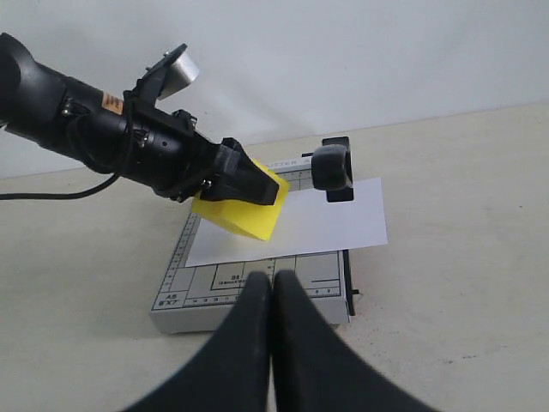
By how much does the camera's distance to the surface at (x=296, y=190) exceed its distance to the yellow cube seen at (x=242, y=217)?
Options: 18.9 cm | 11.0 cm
11.0 cm
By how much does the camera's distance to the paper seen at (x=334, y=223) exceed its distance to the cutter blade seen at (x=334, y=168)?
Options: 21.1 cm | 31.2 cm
21.1 cm
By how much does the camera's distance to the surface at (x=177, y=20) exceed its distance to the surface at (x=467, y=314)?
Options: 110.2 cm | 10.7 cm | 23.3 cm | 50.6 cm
23.3 cm
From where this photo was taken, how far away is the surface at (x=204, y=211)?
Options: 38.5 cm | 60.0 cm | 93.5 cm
38.5 cm
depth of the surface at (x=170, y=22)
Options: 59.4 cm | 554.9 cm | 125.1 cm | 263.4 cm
59.4 cm
